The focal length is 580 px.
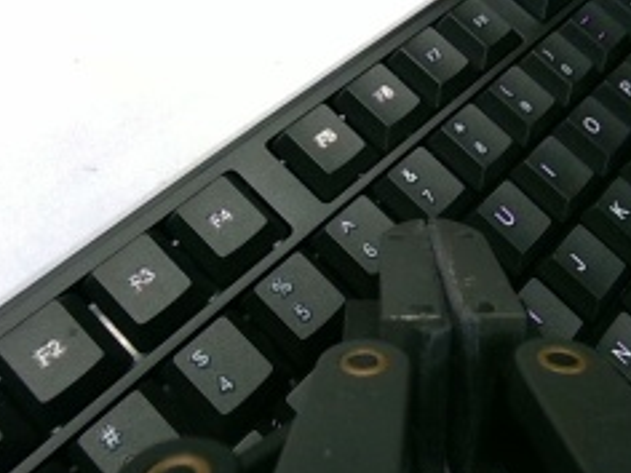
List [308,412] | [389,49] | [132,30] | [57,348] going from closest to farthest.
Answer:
1. [308,412]
2. [57,348]
3. [389,49]
4. [132,30]

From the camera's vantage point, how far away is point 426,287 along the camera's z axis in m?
0.08

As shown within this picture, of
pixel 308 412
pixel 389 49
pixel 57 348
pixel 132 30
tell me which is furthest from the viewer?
pixel 132 30

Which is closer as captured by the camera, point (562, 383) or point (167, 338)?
point (562, 383)

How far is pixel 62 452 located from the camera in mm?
103

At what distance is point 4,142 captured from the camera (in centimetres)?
14.5

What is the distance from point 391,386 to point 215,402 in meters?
0.05

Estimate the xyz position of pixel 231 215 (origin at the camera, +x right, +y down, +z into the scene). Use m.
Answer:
(-0.016, -0.004, 0.118)

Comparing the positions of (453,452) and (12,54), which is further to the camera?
(12,54)

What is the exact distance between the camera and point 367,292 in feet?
0.38

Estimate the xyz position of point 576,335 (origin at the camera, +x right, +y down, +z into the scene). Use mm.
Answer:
(55, 21, 117)

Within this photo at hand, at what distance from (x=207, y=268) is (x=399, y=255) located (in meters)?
0.04

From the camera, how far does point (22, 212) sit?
13.9 centimetres

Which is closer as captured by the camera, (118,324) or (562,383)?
(562,383)

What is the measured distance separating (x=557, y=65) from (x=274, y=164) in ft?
0.26

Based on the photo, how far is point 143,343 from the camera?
0.11m

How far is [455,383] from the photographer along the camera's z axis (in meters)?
0.08

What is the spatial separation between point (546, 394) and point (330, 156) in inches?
2.97

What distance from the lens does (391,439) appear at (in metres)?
0.06

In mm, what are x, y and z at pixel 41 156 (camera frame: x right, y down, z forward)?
(-65, -19, 145)

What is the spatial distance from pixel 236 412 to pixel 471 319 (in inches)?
1.94

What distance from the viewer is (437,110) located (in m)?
0.14
